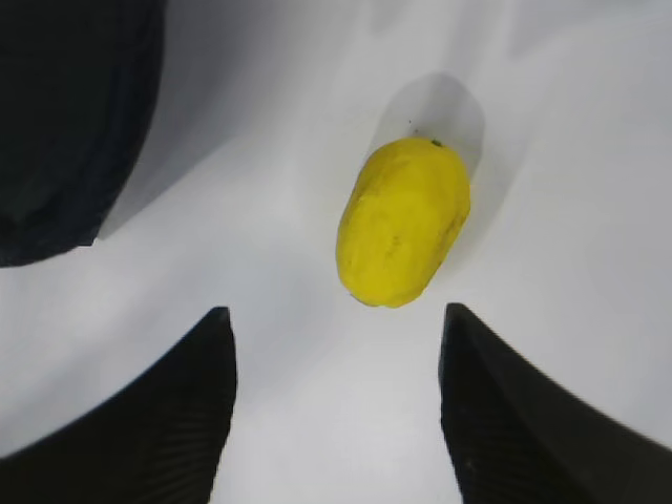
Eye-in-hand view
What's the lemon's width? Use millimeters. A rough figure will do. 42 millimeters.
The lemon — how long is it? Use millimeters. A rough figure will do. 65 millimeters.
